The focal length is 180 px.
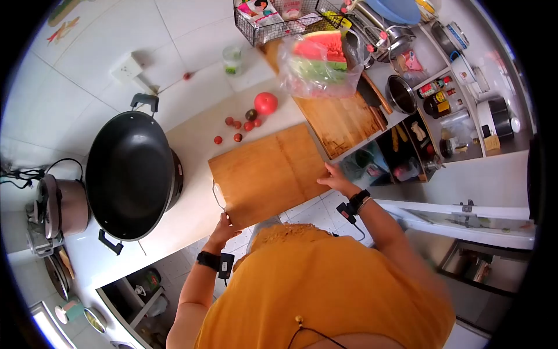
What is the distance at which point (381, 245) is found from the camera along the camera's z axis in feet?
1.102

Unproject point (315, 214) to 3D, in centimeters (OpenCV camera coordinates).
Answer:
(35.9, 27.4, 133.1)

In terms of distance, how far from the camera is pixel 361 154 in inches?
44.90

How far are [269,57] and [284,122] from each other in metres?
0.305

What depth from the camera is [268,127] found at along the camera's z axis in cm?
58.5

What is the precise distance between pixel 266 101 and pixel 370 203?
43.8cm

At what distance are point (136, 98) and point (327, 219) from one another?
1397 millimetres

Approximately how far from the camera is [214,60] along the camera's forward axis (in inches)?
23.69

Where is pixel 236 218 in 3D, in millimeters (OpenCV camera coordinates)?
(-102, 122, 534)

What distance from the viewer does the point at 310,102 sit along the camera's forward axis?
600mm

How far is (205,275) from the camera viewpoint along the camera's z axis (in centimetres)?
37.0

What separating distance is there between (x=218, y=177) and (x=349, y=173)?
3.241ft

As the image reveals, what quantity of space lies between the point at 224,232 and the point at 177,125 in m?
0.443

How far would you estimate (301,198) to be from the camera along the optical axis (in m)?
0.571

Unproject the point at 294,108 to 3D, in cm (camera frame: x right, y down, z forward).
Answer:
(9.1, -25.4, 60.4)

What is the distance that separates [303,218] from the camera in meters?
1.329

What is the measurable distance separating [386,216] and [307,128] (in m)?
0.390

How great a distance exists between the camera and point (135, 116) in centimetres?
37.3
